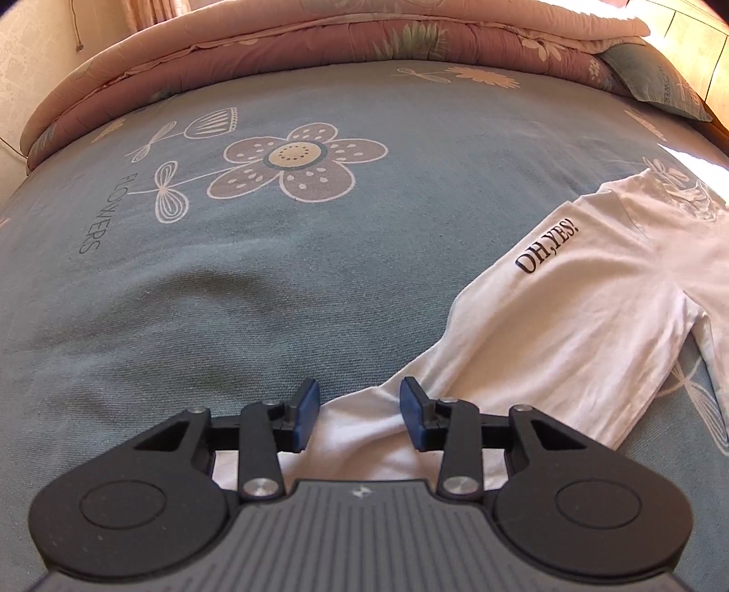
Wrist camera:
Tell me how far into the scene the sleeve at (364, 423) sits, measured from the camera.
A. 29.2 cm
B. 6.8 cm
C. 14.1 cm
C. 14.1 cm
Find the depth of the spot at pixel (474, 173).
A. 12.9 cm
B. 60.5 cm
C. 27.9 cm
C. 27.9 cm
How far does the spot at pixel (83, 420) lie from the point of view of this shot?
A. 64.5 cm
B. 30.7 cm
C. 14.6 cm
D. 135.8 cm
C. 14.6 cm
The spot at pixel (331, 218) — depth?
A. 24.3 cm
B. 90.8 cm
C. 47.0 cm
A. 24.3 cm
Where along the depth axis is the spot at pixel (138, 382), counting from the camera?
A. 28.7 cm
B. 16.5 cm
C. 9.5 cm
B. 16.5 cm
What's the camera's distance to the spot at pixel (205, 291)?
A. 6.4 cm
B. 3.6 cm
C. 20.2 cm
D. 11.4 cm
C. 20.2 cm
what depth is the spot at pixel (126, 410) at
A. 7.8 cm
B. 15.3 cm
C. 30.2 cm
B. 15.3 cm
